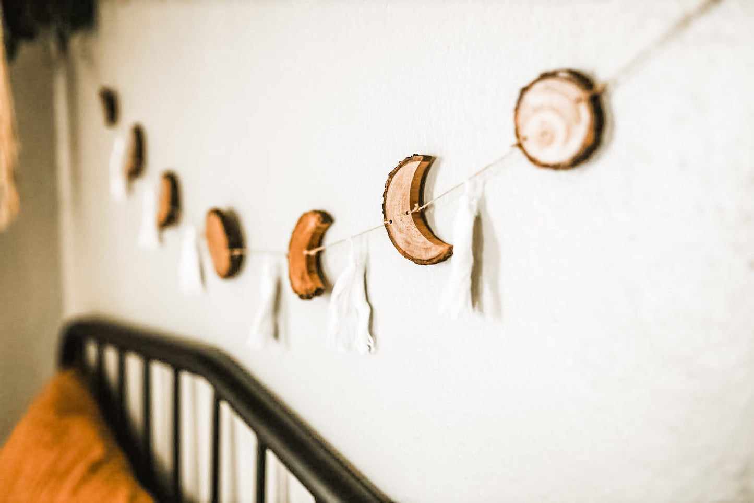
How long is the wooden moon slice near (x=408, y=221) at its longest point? ~77 mm
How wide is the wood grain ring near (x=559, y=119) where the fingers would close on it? ~59 mm
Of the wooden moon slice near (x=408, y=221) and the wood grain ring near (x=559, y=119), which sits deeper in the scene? the wooden moon slice
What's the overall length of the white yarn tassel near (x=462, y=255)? ~95 mm
